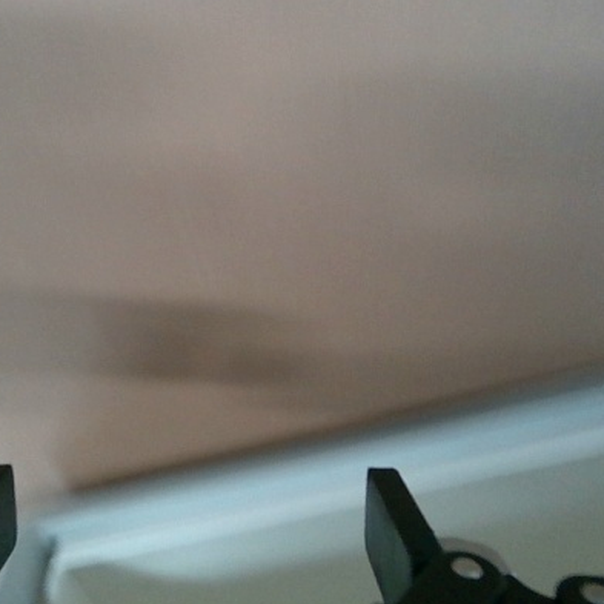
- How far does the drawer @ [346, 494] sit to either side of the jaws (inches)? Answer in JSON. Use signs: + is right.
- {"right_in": 2.2}
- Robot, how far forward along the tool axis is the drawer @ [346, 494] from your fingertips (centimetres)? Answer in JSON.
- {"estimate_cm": 6.3}
